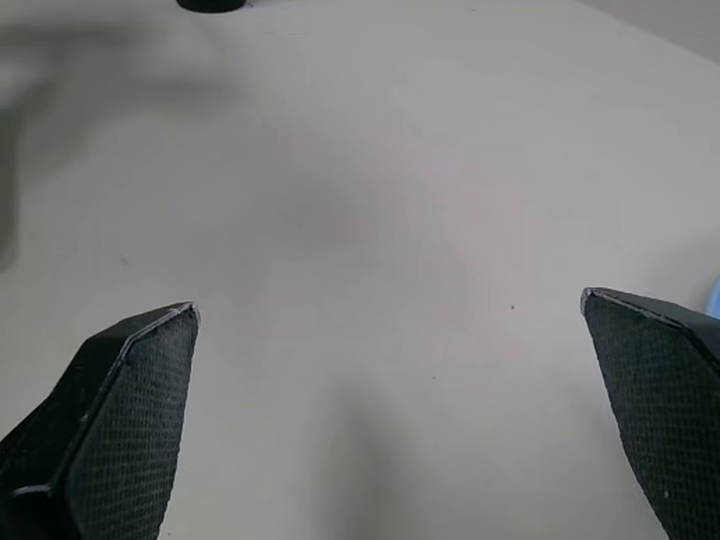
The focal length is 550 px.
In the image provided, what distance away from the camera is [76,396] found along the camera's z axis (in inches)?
2.49

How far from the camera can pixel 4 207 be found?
240 mm

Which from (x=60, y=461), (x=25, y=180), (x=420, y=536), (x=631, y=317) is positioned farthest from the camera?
(x=25, y=180)

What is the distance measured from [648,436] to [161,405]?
0.072 m

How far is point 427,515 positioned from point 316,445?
39 millimetres

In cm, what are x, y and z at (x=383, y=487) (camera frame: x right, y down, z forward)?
(0.7, 6.6, 16.3)

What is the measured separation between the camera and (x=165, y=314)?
89 mm

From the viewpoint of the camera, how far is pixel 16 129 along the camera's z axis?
0.924 feet

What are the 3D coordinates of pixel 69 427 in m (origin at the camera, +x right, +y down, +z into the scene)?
(-0.033, 0.018, 0.059)

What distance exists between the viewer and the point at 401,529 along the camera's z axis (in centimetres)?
15.5

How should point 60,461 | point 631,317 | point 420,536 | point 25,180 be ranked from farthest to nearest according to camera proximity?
point 25,180 → point 420,536 → point 631,317 → point 60,461

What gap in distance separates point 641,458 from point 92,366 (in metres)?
0.080

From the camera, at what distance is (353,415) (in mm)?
178

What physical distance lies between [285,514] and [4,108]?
0.905 ft

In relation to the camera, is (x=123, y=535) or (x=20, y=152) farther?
(x=20, y=152)

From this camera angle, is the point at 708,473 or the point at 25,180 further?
the point at 25,180

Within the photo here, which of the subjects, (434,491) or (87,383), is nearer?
(87,383)

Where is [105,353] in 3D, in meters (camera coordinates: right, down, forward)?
(-0.034, 0.011, 0.070)

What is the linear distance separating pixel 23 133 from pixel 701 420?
31.7 cm

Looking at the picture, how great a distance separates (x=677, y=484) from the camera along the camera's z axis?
0.245 feet

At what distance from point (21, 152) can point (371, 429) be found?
22.6 centimetres

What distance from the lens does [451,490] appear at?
16.3 centimetres

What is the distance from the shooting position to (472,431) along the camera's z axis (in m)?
0.175
